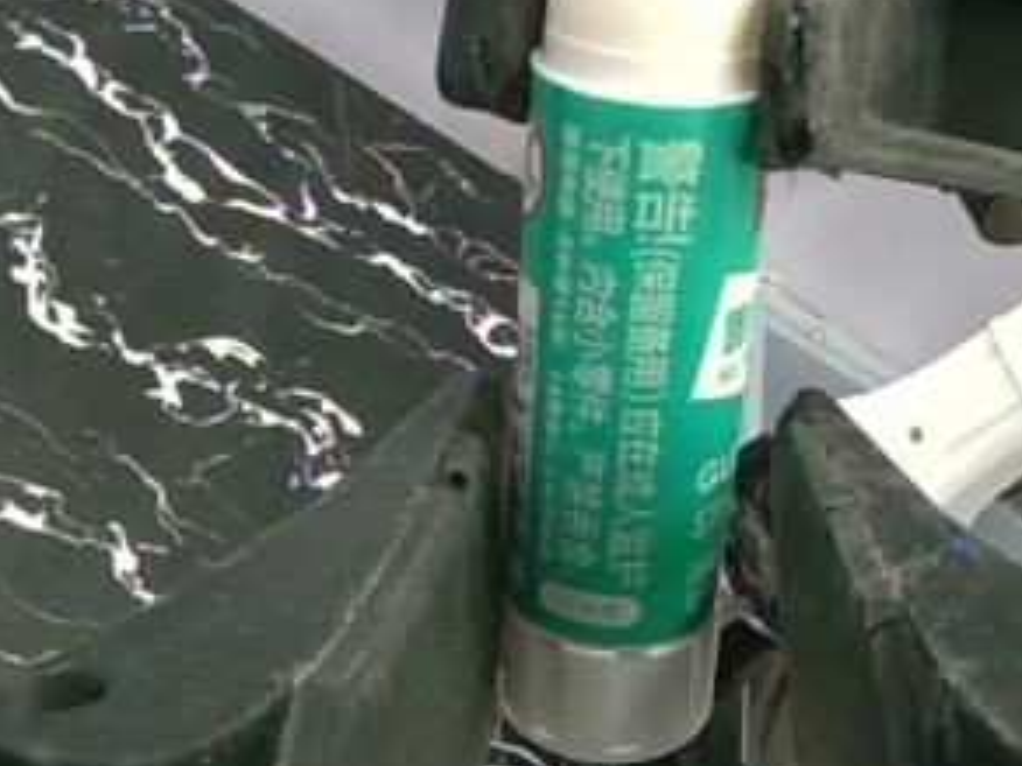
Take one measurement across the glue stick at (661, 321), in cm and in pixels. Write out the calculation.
True size ≈ 1.8 cm
Edge pixels: (518, 310), (751, 328)
Size in pixels = √((751 - 518)² + (328 - 310)²) = 234 px
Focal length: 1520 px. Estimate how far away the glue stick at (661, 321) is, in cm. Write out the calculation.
Distance = focal length × true size / size in pixels = 1520 × 1.8 / 234 = 11.7 cm
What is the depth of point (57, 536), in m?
0.546
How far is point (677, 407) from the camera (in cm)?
11.8
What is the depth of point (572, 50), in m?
0.109
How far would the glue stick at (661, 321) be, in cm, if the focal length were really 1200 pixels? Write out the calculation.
Distance = focal length × true size / size in pixels = 1200 × 1.8 / 234 = 9.2 cm
